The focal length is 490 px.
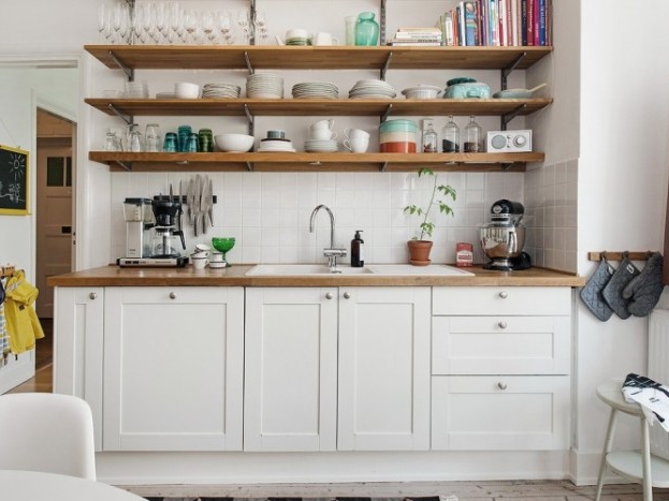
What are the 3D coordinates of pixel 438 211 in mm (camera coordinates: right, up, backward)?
(591, 220, -2792)

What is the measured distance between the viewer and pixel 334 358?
2112 mm

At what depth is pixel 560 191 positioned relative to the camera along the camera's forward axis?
2.41m

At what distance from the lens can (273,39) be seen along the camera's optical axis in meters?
2.74

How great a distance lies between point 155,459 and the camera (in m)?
2.18

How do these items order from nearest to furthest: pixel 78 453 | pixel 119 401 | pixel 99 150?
pixel 78 453, pixel 119 401, pixel 99 150

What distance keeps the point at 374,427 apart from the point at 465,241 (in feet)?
3.95

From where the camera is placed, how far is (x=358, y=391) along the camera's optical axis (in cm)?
213

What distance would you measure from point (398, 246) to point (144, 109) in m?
1.58

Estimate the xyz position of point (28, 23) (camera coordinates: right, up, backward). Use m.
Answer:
(-1.68, 1.25, -2.63)

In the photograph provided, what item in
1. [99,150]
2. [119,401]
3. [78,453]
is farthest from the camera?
[99,150]

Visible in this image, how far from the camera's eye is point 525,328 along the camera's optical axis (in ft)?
7.05

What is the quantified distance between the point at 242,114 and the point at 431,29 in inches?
42.9

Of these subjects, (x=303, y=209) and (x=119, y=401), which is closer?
(x=119, y=401)

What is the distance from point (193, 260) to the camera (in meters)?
2.40

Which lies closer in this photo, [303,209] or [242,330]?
[242,330]

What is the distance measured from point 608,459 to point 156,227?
7.59ft

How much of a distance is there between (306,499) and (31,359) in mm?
2604

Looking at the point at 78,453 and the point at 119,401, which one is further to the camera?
the point at 119,401

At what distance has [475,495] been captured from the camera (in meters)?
2.13

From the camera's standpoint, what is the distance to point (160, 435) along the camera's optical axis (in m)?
2.09

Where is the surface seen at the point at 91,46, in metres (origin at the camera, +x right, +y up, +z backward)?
(-1.21, 1.01, -2.39)

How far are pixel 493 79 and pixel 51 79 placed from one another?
3.32 m
